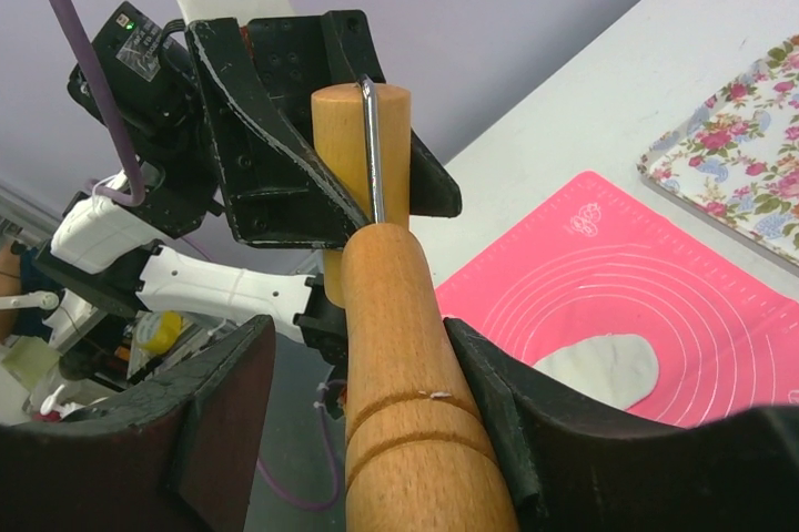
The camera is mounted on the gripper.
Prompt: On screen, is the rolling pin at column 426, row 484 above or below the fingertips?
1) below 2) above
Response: 1)

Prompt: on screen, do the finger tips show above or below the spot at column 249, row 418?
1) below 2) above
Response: 2)

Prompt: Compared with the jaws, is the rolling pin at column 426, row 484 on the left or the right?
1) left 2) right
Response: 2)

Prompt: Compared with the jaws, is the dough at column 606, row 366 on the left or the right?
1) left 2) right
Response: 2)

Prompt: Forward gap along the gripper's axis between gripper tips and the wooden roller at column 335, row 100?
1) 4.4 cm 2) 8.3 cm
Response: 2)

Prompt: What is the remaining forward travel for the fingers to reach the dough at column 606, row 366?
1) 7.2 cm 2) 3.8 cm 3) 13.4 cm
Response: 3)

